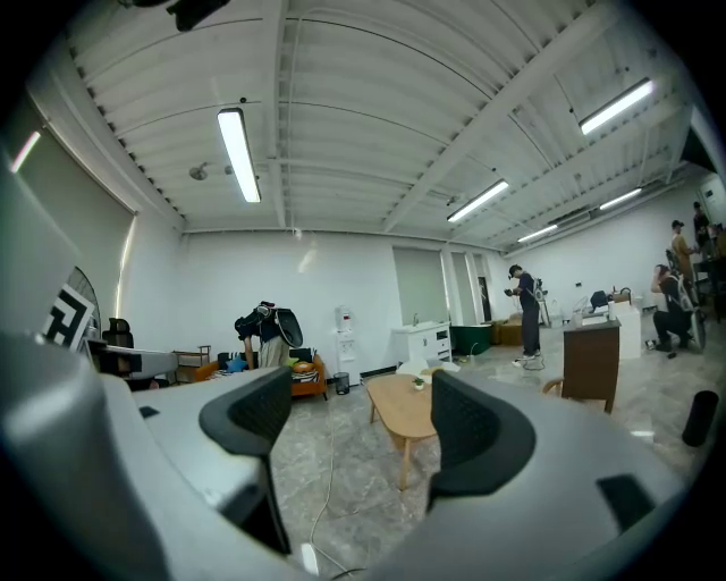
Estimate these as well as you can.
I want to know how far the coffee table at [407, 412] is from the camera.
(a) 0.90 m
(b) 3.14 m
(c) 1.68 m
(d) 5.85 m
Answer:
a
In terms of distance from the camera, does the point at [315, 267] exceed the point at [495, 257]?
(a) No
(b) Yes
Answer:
a
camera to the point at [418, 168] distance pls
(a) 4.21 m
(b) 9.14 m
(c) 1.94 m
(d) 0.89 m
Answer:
c
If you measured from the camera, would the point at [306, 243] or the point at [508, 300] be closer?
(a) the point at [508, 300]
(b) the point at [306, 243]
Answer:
b
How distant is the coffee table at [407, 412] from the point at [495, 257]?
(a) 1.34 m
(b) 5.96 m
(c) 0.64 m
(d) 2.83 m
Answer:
b
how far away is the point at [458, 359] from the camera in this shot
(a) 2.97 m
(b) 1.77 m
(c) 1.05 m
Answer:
a
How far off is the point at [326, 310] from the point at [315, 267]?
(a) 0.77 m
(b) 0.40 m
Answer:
a
